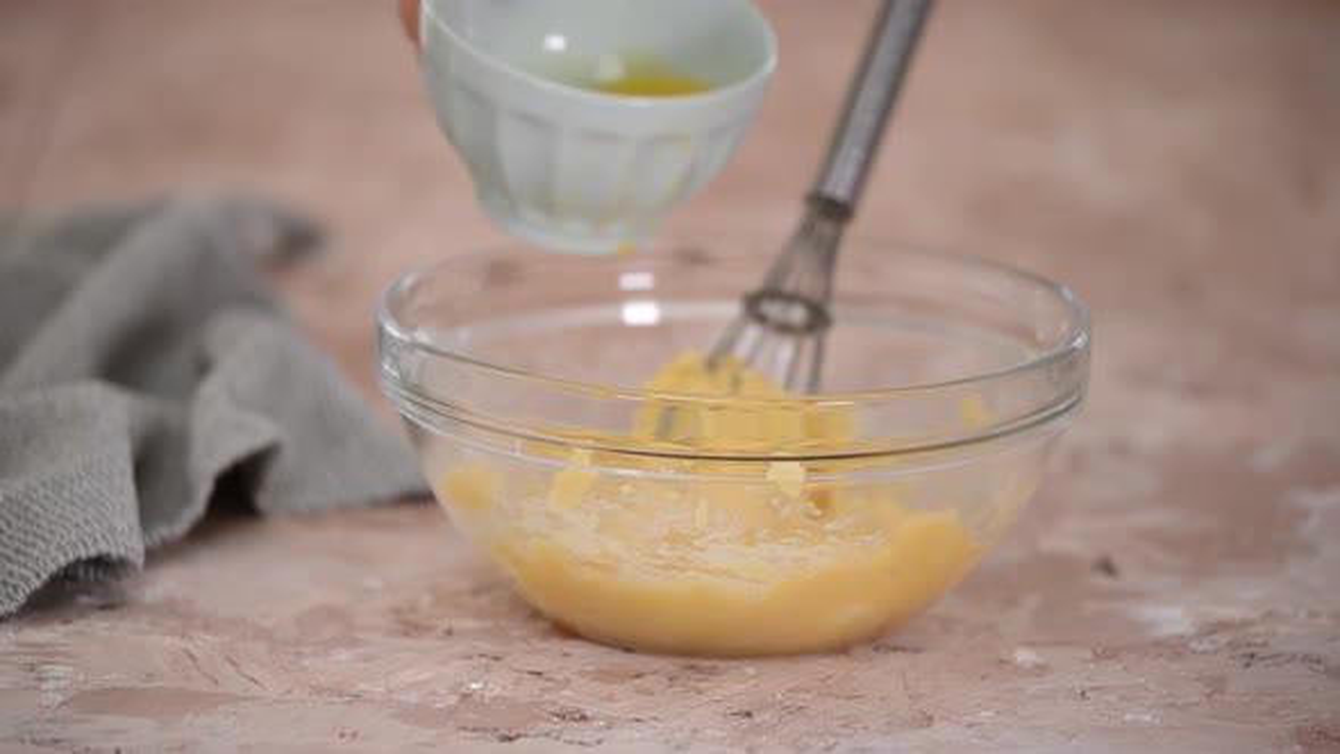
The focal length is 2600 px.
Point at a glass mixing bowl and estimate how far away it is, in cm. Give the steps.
Pixel: (727, 464)
Edge pixels: (407, 423), (1048, 443)
Apparent span = sqrt((1048 - 407)^2 + (443 - 423)^2) = 641 px
True span ≈ 18.0 cm
Depth = focal length * true span / apparent span = 2600 * 18.0 / 641 = 73.0 cm
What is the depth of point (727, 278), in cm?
87.5
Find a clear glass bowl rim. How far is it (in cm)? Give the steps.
Pixel: (868, 398)
Edge pixels: (384, 344), (1086, 364)
Apparent span = sqrt((1086 - 384)^2 + (364 - 344)^2) = 702 px
True span ≈ 20.1 cm
Depth = focal length * true span / apparent span = 2600 * 20.1 / 702 = 74.4 cm
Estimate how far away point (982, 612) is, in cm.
78.3
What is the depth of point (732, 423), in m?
0.710
